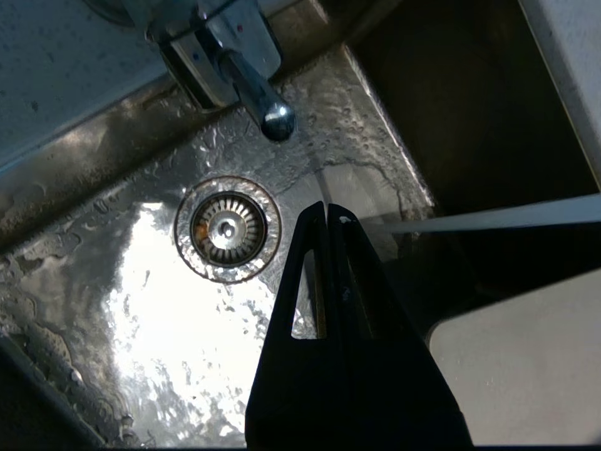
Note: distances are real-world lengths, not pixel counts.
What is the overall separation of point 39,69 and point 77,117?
27 millimetres

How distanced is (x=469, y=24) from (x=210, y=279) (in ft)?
1.143

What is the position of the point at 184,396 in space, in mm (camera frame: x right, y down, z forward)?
(-123, 182, 427)

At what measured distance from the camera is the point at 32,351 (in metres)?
0.380

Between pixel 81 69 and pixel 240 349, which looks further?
pixel 240 349

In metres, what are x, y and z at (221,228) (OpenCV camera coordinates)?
(-0.086, 0.004, 0.442)

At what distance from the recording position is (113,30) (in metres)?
0.205

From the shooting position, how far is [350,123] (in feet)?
1.578

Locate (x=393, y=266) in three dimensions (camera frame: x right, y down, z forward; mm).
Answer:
(117, 51, 509)

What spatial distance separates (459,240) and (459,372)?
269 millimetres

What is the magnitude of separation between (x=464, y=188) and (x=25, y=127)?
0.418 m

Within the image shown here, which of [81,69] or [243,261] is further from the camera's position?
[243,261]

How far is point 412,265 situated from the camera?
51.7 cm

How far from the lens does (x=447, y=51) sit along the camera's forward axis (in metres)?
0.380

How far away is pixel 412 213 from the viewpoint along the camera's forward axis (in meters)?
0.512

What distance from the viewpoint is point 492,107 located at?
0.380m

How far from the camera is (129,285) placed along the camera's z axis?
412 mm

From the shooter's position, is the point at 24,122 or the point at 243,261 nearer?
the point at 24,122

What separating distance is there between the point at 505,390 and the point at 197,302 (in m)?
0.300

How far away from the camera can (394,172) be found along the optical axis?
0.502 metres

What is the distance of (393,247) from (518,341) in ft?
0.695
